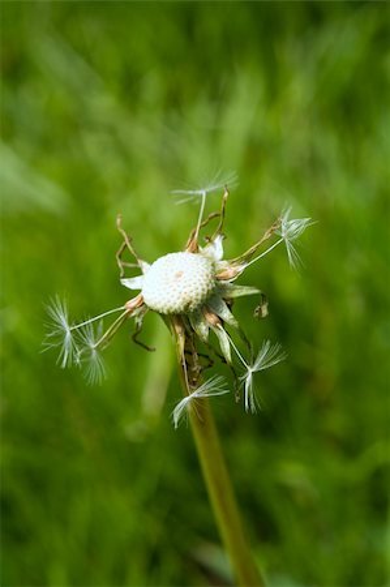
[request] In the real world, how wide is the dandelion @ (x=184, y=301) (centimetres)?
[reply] About 3.8 centimetres.
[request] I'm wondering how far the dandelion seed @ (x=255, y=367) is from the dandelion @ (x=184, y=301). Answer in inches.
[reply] It comes to 0.8 inches.
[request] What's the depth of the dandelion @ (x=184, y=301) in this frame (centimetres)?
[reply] Around 18.7 centimetres.
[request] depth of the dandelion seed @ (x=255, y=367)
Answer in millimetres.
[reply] 202 millimetres.
